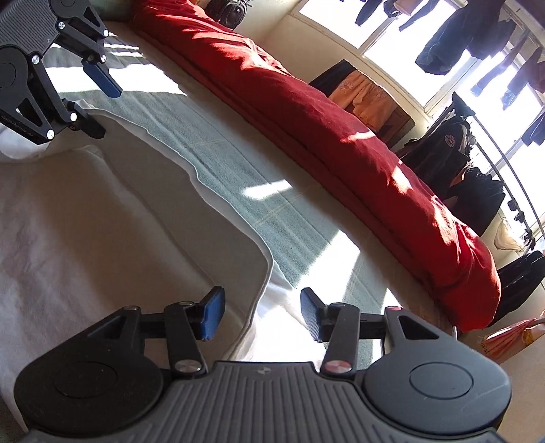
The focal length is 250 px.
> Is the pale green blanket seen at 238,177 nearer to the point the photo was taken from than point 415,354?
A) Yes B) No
B) No
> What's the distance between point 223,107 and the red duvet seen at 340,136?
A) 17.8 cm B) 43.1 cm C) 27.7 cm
C) 27.7 cm
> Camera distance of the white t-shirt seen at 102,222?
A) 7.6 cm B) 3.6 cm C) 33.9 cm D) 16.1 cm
D) 16.1 cm
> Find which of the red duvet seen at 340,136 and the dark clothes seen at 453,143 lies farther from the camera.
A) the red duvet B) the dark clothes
B) the dark clothes
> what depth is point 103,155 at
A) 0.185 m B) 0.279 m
A) 0.185 m
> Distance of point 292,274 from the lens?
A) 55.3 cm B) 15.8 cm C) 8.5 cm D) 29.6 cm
D) 29.6 cm
